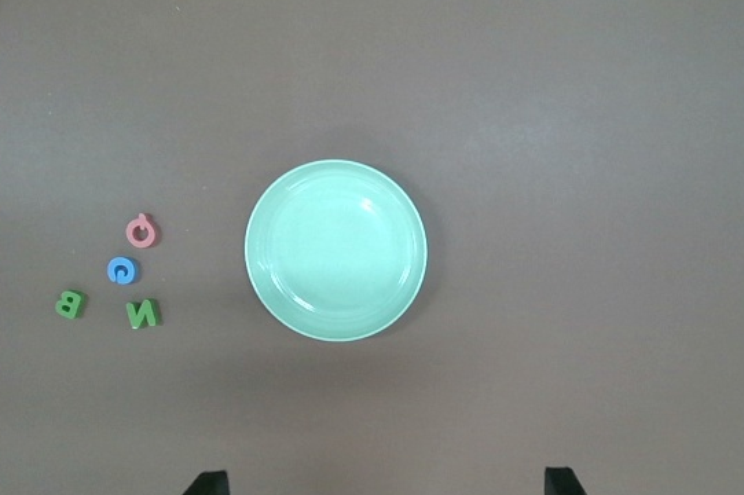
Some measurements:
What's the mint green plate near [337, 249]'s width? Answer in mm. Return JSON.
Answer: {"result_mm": 198}
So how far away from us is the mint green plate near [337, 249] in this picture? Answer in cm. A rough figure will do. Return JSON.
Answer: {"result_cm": 60}
